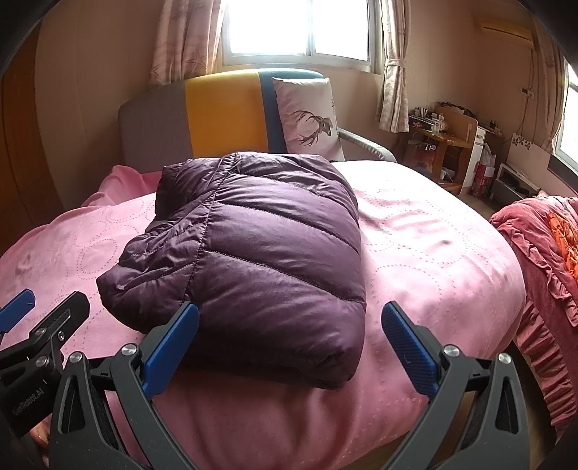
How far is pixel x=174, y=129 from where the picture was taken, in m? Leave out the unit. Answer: 0.888
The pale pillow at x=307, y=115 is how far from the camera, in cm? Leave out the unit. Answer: 98.1
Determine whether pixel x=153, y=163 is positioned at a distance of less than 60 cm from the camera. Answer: no
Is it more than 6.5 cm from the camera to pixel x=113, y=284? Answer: yes
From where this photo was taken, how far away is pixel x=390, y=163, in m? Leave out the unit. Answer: 0.655
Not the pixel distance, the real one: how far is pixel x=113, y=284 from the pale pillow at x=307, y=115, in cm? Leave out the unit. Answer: 109.5
